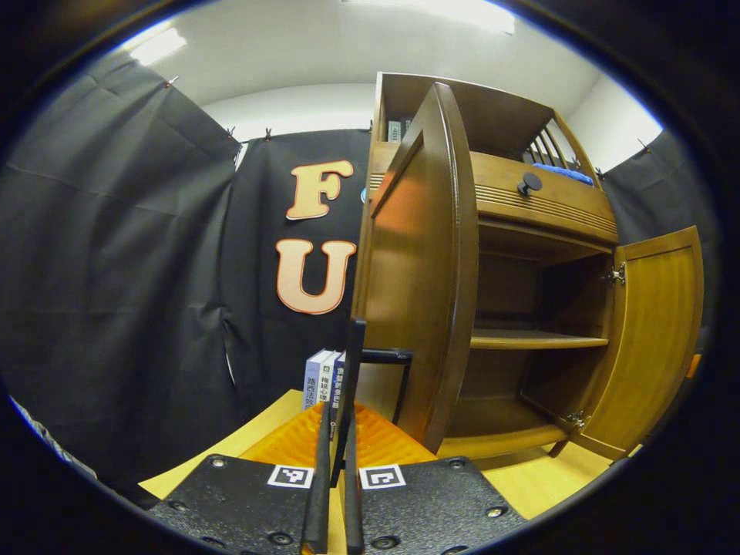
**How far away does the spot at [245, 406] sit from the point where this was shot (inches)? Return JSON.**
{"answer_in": 34.2}

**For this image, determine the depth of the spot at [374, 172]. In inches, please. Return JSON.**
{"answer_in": 15.4}

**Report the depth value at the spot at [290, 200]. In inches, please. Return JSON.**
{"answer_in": 36.9}

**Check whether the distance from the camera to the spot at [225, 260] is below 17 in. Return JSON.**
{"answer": false}

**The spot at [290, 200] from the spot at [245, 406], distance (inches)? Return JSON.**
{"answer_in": 41.6}

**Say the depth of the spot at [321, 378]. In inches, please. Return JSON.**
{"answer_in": 20.6}

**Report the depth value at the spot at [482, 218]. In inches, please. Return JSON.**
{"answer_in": 14.9}

